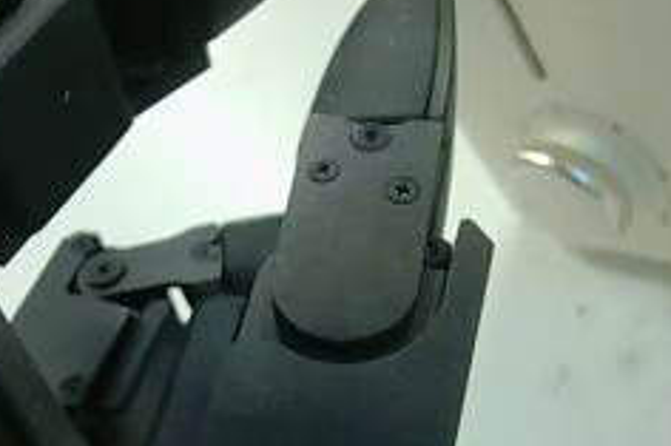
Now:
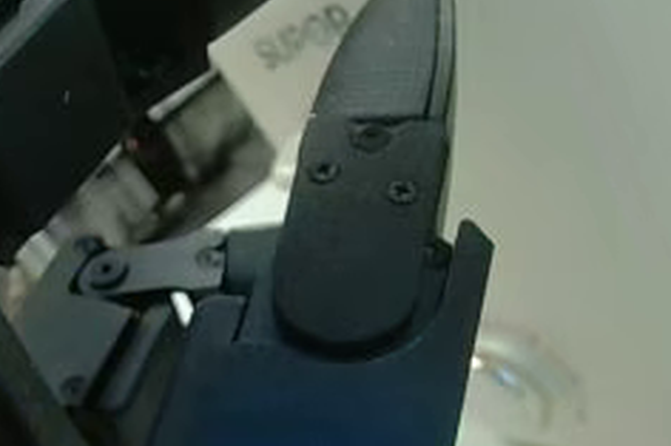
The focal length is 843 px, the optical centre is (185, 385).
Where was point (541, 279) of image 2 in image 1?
[633, 50]
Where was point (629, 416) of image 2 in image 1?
out of view
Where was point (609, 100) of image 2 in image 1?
out of view
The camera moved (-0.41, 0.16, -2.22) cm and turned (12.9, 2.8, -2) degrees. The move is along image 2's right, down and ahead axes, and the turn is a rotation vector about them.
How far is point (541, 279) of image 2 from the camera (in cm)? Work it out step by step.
Match in image 1: (633, 50)
Lens distortion: small
Without the rotation = (633, 50) rotated by (-12.9, -2.8, 2) degrees = (565, 274)
Shift in x = 565 − 541 = 24 px
Pixels from centre = 565 − 185 = 380 px
Depth = (focal length × move right − pixels from centre × move ahead) / shift = (843 × (-0.41) − 380 × (-2.22)) / 24 = (-345.63 − (-843.6)) / 24 = 497.97 / 24 = 20.7 cm
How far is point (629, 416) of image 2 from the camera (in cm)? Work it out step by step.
Match in image 1: out of view, so can't triangulate
Depth by eye ≈ 21.1 cm
